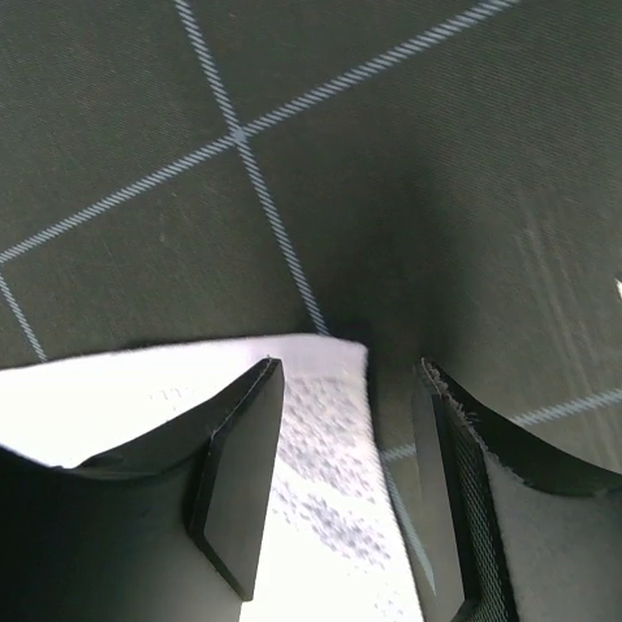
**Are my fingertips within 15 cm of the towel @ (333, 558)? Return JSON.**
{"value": true}

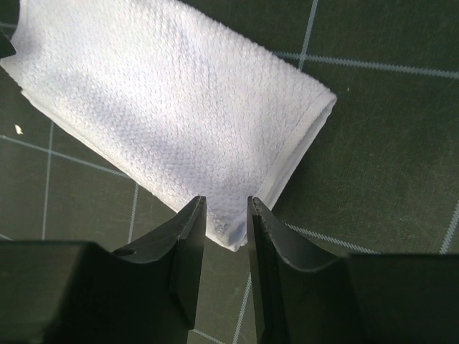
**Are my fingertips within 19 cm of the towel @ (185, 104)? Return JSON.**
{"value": true}

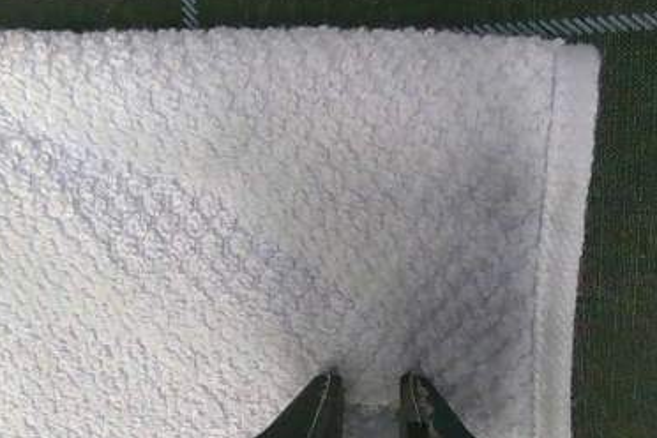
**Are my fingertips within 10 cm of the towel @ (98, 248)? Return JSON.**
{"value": true}

